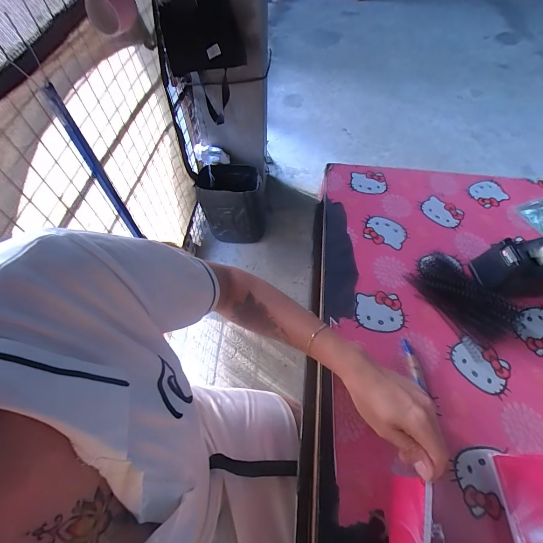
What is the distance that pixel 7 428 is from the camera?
168 millimetres

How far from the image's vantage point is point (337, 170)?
2.362 ft

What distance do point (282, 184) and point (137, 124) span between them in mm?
1212

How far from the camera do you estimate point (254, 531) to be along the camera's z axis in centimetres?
49.8

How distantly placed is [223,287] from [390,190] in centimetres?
45.9

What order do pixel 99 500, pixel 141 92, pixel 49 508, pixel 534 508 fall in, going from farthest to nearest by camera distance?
pixel 141 92 → pixel 534 508 → pixel 99 500 → pixel 49 508

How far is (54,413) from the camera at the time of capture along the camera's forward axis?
18.2 centimetres

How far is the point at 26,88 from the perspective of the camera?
0.567m

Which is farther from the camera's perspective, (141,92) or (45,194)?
(141,92)

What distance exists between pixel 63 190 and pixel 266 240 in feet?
3.638

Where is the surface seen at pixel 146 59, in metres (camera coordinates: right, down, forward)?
(-0.380, -0.648, 0.954)

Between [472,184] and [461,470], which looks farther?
[472,184]

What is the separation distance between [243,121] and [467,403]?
1.384 m

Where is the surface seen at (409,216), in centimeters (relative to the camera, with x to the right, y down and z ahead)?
(28.5, -11.3, 64.8)

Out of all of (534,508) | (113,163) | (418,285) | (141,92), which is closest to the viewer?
(534,508)

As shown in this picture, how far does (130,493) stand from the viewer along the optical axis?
0.213m

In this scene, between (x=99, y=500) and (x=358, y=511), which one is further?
(x=358, y=511)

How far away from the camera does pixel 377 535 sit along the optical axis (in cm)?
36.8

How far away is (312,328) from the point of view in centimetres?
40.6

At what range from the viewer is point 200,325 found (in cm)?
147.5

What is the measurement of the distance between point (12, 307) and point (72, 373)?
5.4cm

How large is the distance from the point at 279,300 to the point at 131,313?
0.215m

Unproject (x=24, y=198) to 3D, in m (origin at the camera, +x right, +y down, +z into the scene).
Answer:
(-0.468, -0.137, 0.593)
